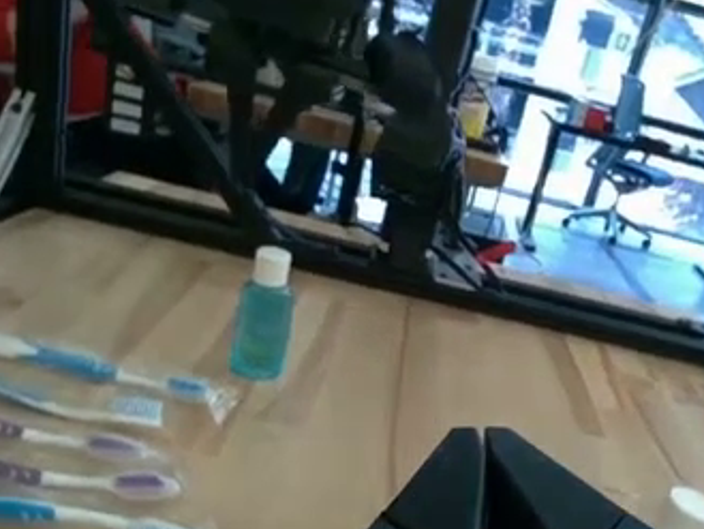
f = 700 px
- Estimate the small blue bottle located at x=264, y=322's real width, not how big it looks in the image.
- 3.5cm
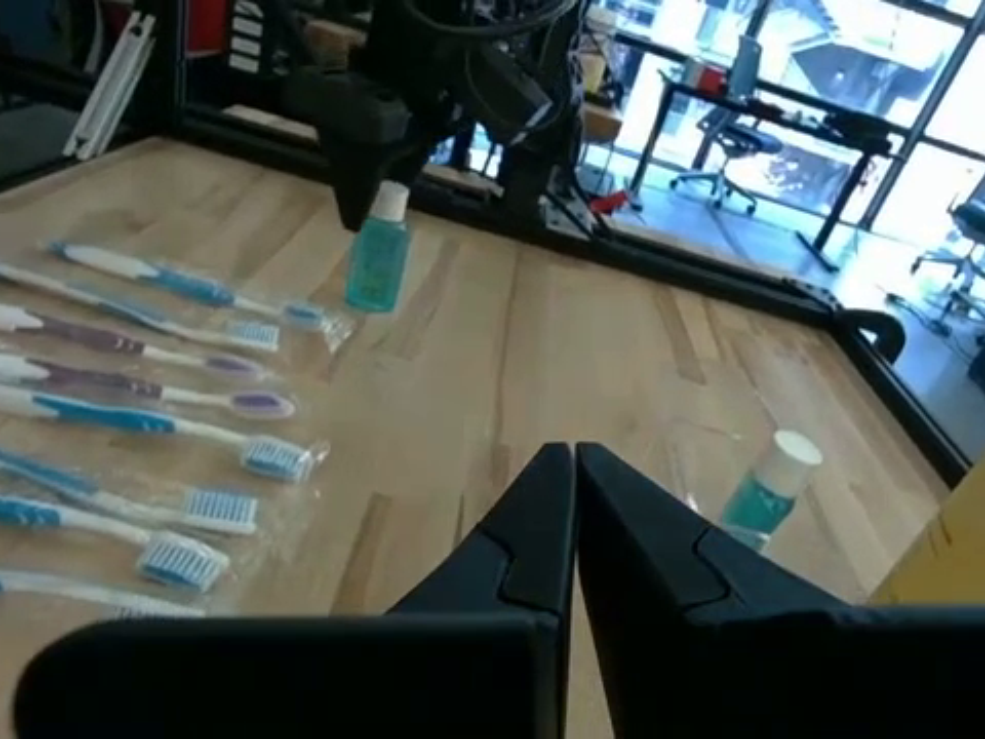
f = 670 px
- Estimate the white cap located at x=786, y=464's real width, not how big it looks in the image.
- 2.0cm
